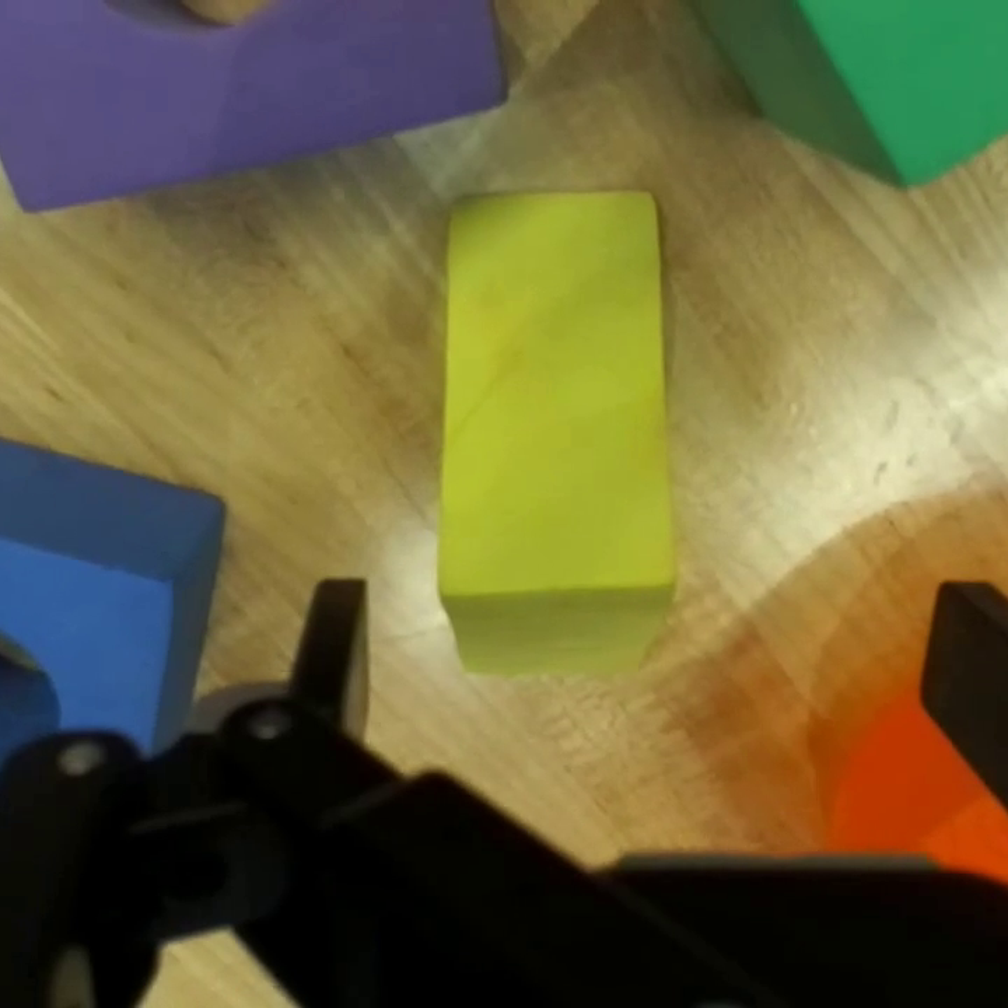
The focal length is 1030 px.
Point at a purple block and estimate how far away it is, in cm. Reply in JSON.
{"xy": [221, 97], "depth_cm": 14.8}
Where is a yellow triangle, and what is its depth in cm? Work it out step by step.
Position in the image: (556, 406)
Edge pixels: (443, 434), (667, 434)
Apparent size = 667 − 443 = 224 px
True size ≈ 3.7 cm
Depth = focal length × true size ÷ apparent size = 1030 × 3.7 ÷ 224 = 17.0 cm
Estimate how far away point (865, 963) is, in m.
0.083
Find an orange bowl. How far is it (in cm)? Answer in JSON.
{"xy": [921, 784], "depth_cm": 19.3}
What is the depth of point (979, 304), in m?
0.191
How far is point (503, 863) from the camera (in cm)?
8.6
